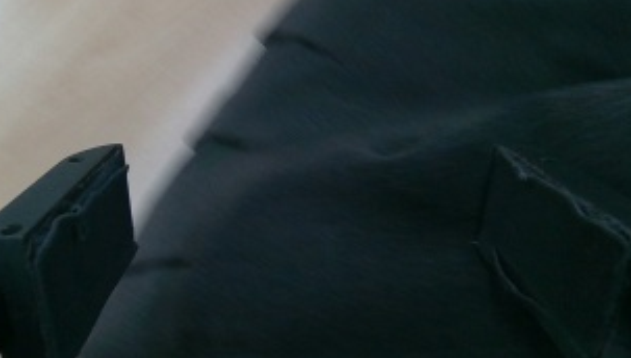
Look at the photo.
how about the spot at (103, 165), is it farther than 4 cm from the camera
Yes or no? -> Yes.
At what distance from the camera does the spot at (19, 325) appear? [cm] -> 6.7 cm.
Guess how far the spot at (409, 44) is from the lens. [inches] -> 8.1 in.
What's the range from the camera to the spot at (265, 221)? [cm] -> 17.6 cm.
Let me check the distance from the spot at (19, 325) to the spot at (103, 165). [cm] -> 3.6 cm.
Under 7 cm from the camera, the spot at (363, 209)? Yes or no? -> No.
